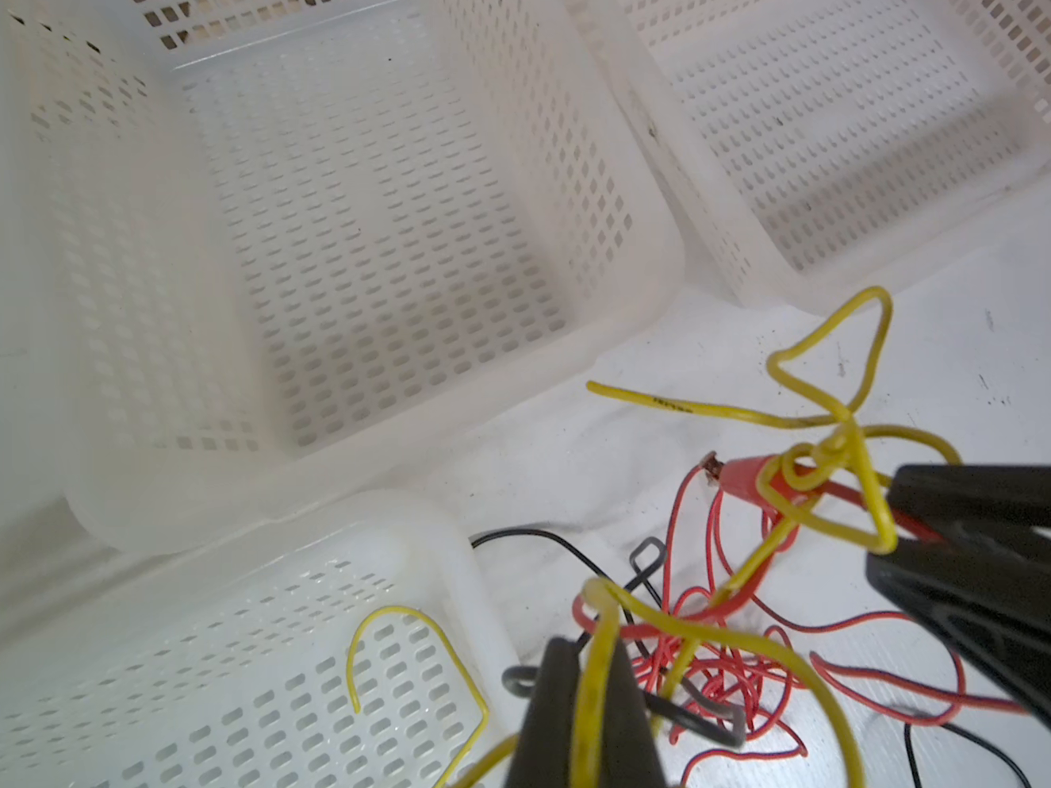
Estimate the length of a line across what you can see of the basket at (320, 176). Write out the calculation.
Actual size ≈ 26.2 cm
Edge pixels: (16, 231), (612, 103)
Apparent size = √((612 - 16)² + (231 - 103)²) = 610 px
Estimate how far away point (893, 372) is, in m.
0.351
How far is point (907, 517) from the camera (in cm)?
10.8
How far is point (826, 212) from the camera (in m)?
0.374
